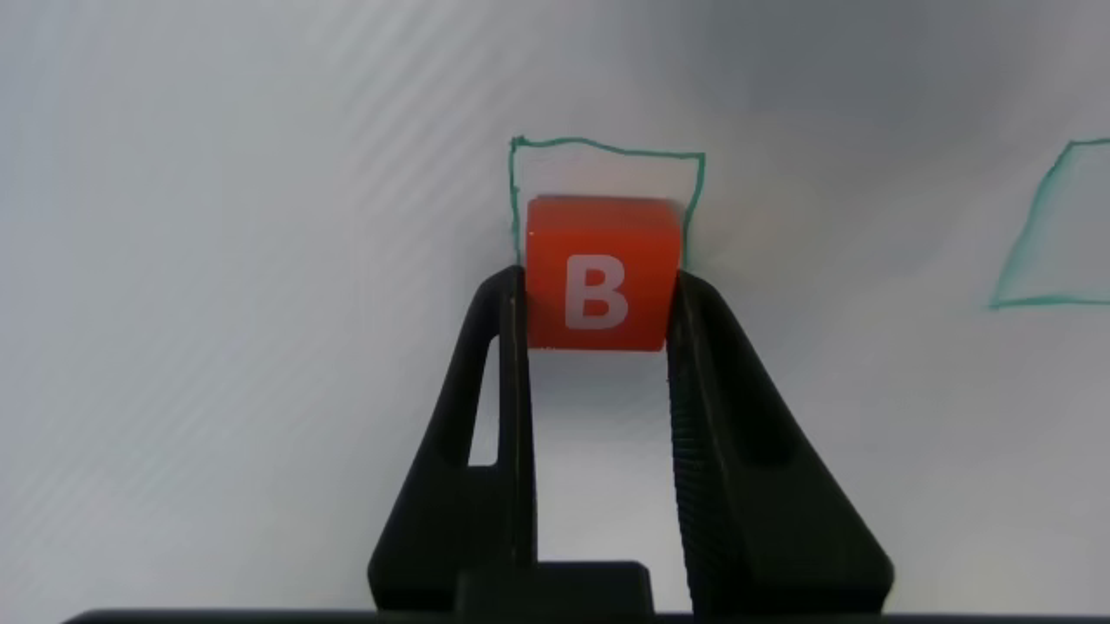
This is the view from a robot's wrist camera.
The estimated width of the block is 3.1 cm.
